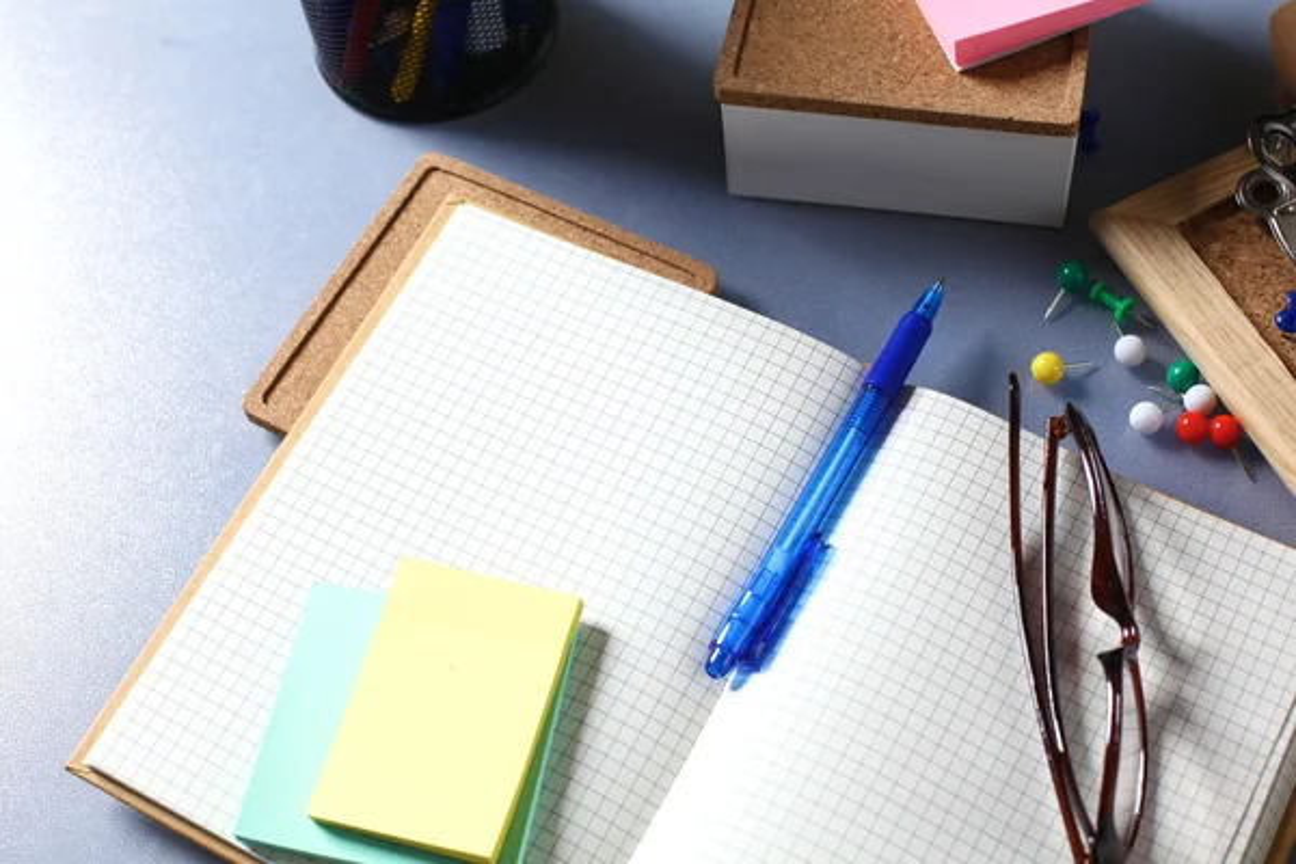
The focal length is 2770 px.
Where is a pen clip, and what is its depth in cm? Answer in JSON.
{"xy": [787, 601], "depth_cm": 77.3}
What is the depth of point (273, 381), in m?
0.873
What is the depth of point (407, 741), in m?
0.756
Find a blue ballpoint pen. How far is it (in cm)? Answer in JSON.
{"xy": [815, 504], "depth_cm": 78.5}
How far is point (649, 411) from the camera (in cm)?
80.4
